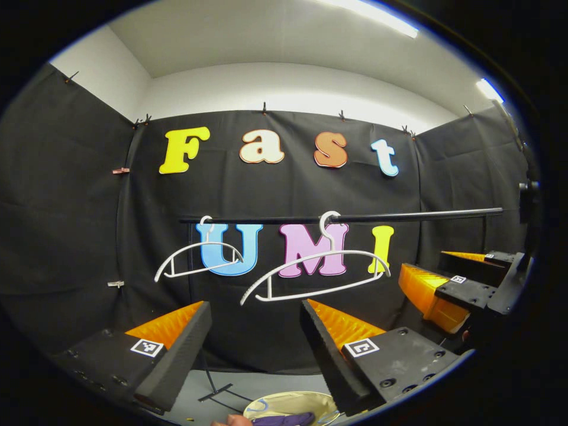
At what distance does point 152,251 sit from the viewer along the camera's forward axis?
82.3 cm

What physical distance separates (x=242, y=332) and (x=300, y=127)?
1.354 metres

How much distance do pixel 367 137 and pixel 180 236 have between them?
1.318 metres

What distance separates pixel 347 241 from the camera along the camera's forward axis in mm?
926

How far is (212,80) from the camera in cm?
111.8

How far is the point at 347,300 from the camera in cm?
86.4

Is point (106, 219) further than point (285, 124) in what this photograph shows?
No

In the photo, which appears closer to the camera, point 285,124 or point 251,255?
point 251,255

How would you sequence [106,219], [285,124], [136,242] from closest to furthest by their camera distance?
[106,219]
[136,242]
[285,124]

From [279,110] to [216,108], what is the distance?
0.427m

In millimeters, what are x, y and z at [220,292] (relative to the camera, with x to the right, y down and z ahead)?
(-300, 449, 819)

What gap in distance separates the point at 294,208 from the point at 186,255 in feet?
2.012

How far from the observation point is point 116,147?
734 millimetres

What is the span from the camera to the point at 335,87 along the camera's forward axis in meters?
1.181

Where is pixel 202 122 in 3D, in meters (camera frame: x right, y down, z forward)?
(-0.491, -0.658, 0.981)

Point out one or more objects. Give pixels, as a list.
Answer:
- hamper [291,404]
- rail [410,215]

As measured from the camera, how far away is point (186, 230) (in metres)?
0.867

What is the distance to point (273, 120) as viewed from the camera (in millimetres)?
1037
